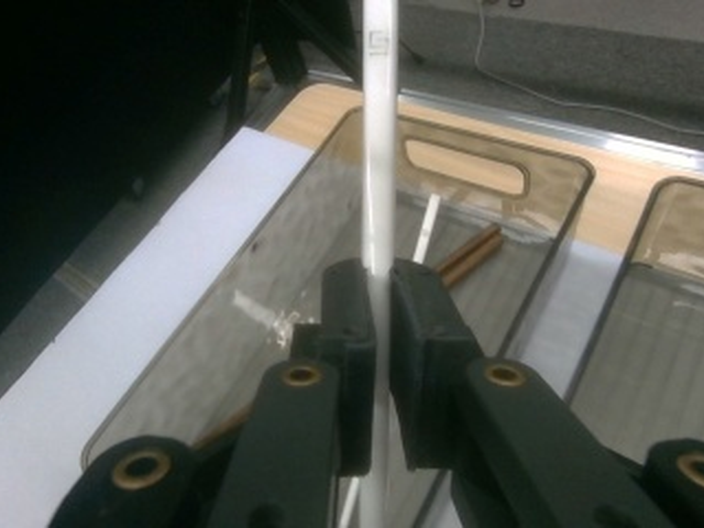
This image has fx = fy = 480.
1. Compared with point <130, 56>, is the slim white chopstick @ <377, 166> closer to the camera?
yes
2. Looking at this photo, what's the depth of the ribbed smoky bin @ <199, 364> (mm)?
Estimated at 278mm.
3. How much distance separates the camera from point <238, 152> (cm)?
I'd estimate 43.3cm.
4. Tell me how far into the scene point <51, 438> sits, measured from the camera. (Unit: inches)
Depth: 12.6in.
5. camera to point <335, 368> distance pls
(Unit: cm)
Somewhere near 7.2cm.
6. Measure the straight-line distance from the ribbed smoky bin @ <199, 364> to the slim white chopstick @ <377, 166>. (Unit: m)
roughly 0.216m
